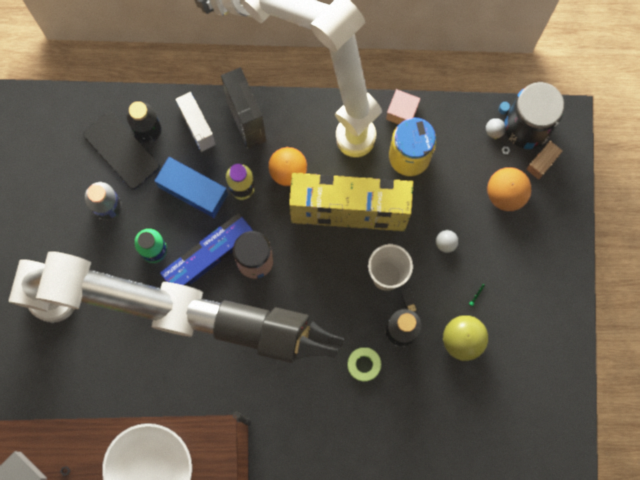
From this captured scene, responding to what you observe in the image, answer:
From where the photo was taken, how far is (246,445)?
2.169 metres

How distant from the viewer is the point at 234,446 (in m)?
1.871

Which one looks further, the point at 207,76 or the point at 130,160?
the point at 207,76

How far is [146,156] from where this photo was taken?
2272mm

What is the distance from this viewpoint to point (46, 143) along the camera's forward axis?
228.5 cm

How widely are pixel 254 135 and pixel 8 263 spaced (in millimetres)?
508

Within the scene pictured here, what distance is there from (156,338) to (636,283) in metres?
1.299

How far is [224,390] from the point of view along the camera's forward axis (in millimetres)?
2203

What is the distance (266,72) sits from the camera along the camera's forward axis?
3.061m

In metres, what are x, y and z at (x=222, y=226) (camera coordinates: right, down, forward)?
(-0.176, -0.024, 2.216)

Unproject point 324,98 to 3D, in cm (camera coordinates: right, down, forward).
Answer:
(0.8, -26.5, 230.2)

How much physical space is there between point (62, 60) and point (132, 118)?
0.966 m

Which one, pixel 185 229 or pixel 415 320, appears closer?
pixel 415 320

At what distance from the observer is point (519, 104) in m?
2.148

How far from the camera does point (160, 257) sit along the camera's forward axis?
7.287 feet

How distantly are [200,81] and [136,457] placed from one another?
54.94 inches

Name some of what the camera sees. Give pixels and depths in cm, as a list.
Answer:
- can (253, 254): 212.4 cm
- block (191, 187): 221.9 cm

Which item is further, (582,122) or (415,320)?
(582,122)
